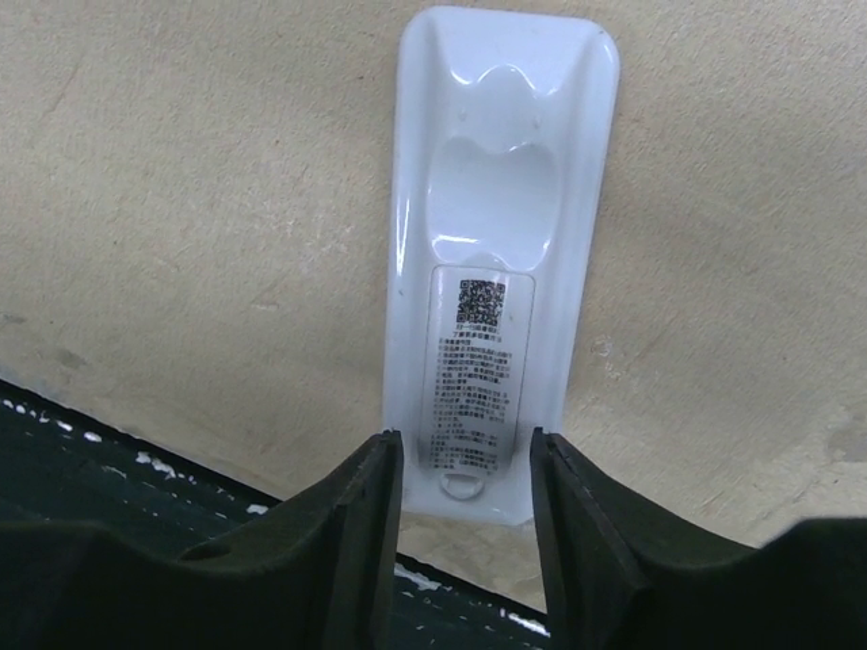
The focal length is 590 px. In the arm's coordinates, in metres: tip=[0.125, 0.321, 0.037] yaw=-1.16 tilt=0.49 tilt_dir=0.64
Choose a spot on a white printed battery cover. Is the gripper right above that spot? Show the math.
White printed battery cover: pixel (505, 75)
Going straight down, the gripper lands at: (470, 429)
Error right in the image ≈ 0.007 m
Error up in the image ≈ 0.084 m
Image right, in the arm's axes = (cos(yaw), sin(yaw)) = (cos(-1.16), sin(-1.16)) = (0.399, -0.917)
Image up, in the arm's axes = (-sin(yaw), cos(yaw)) = (0.917, 0.399)
Move = error right × image right + error up × image up = 0.007 × (0.399, -0.917) + 0.084 × (0.917, 0.399) = (0.080, 0.027) m
Target = tip + move = (0.125, 0.321) + (0.080, 0.027) = (0.205, 0.348) m
Length of the move = √(0.080² + 0.027²) = 0.084 m
Lined up (within 0.02 m)? 0.084 ≥ 0.02, so no
